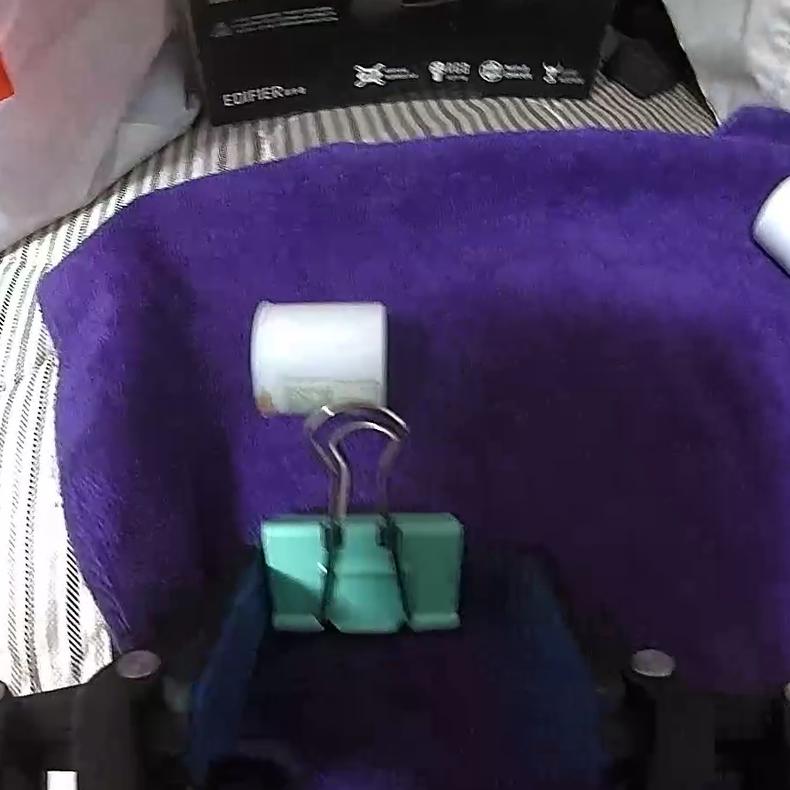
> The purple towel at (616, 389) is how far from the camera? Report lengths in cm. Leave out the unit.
15.1
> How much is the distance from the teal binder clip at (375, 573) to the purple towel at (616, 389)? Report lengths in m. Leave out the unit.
0.090
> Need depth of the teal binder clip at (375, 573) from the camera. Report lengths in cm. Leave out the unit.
11.1
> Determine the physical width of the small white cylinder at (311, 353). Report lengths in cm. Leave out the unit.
3.2
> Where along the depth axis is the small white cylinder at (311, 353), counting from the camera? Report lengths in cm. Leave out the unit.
12.5
